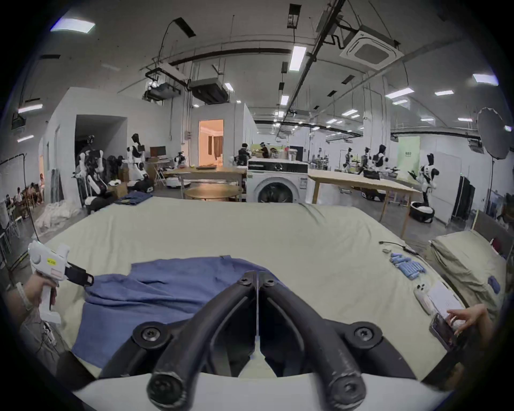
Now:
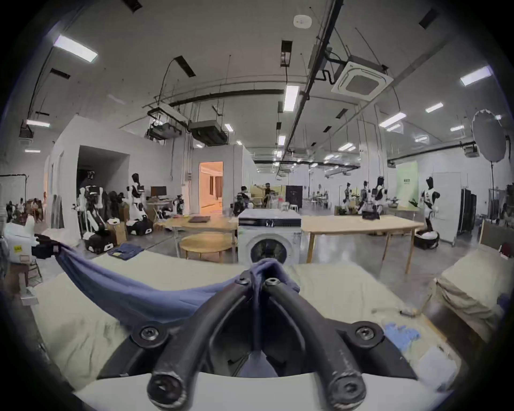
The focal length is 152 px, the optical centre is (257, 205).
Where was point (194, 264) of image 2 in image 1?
[206, 204]
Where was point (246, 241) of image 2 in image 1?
[255, 185]
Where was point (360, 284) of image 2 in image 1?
[370, 223]
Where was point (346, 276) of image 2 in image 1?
[357, 217]
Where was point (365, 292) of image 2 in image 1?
[376, 230]
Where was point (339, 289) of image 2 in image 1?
[353, 225]
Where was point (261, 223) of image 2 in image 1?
[270, 167]
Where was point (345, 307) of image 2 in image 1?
[362, 238]
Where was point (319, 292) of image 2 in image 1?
[336, 225]
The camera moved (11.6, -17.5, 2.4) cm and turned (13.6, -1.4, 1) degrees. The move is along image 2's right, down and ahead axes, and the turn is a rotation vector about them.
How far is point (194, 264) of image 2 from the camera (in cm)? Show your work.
Same point in image 1: (206, 204)
Lens distortion: too large to triangulate
Depth ≈ 95.0 cm
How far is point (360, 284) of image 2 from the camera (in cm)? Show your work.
Same point in image 1: (370, 223)
Lens distortion: too large to triangulate
Depth ≈ 64.6 cm
